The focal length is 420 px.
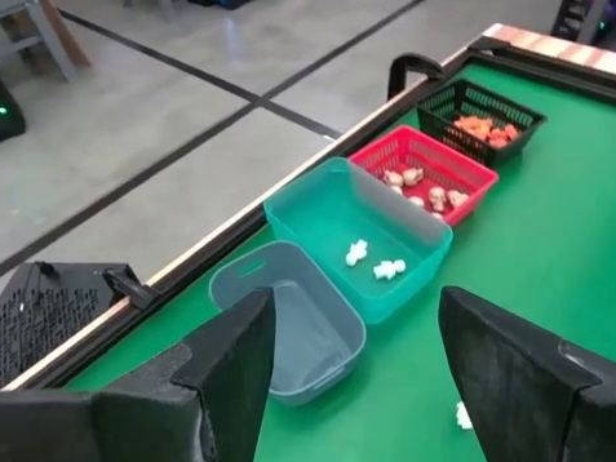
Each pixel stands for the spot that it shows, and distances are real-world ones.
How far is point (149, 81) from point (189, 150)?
826 mm

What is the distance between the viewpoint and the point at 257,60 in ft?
8.807

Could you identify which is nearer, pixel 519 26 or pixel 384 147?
pixel 384 147

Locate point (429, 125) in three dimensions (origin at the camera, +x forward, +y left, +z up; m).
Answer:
(0.607, -0.178, 0.153)

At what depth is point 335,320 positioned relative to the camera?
424mm

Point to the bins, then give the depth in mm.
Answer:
[313,337], 431 mm

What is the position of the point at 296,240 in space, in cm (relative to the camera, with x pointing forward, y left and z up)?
(44.6, 1.2, -1.0)

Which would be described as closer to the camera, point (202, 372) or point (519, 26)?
point (202, 372)

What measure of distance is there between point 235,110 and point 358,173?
76.41 inches

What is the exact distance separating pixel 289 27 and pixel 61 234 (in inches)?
81.92

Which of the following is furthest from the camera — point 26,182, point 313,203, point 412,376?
point 26,182

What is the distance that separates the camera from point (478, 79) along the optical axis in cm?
74.5

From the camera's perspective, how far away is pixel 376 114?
659 mm

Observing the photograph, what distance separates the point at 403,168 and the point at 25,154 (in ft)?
7.498

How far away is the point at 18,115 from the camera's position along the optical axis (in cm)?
235.2

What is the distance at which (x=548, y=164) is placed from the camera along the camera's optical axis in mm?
584

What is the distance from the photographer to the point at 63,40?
2726mm

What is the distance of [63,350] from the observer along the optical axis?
16.91 inches
